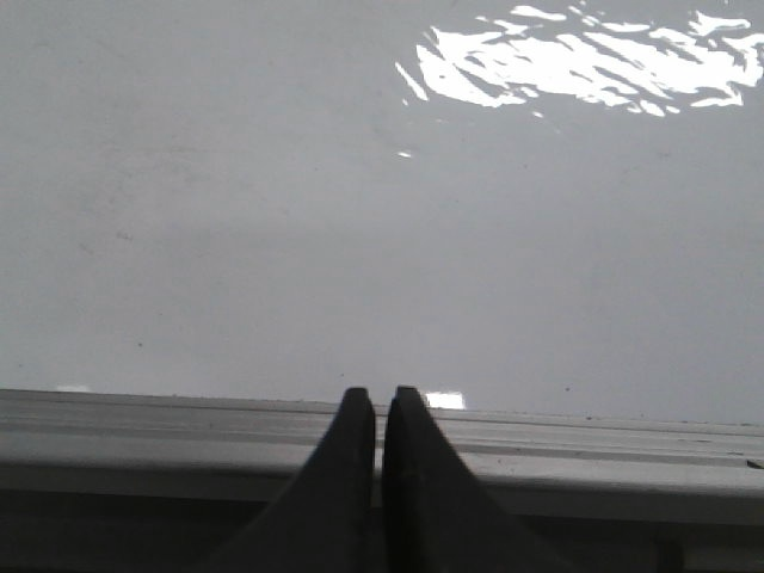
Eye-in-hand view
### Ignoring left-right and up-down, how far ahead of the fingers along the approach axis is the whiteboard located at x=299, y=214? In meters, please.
The approach depth from the fingertips to the whiteboard located at x=299, y=214 is about 0.073 meters.

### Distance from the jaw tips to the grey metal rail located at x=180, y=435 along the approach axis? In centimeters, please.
Along the tool axis, the grey metal rail located at x=180, y=435 sits beyond the tool tip by 4.0 centimeters.

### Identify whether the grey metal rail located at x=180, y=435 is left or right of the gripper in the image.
From the hand's current position, the grey metal rail located at x=180, y=435 is to the left.

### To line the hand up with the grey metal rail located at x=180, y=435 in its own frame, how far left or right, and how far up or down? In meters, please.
To line the gripper up with the grey metal rail located at x=180, y=435 in its own frame, it should move 0.055 meters left and 0.030 meters down.

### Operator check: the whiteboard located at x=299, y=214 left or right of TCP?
The side of the gripper that the whiteboard located at x=299, y=214 is on is the left.

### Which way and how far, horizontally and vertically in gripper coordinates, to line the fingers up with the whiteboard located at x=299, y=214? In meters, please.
Aligning the claw with the whiteboard located at x=299, y=214 in the gripper frame takes 0.024 meters left and 0.024 meters up.

